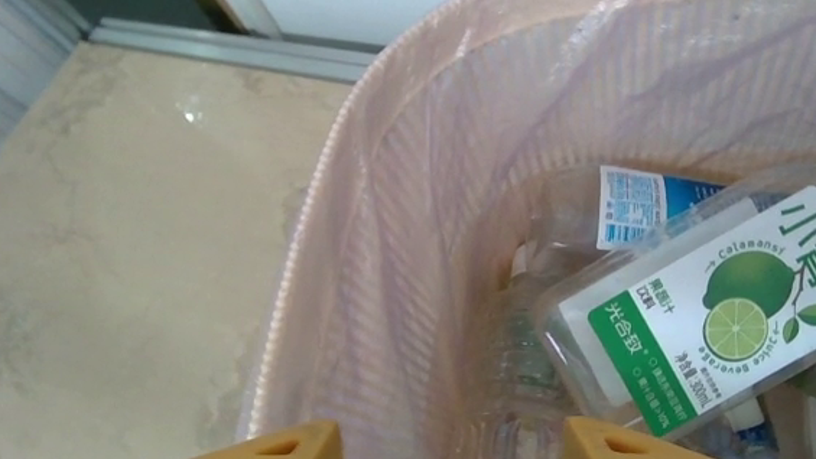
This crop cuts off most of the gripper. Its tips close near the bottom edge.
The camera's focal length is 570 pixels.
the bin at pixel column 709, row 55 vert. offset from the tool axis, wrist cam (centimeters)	up by 4
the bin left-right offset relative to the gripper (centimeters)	right by 9
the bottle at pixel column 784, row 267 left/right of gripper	right
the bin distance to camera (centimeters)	21
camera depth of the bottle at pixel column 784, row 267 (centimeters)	20
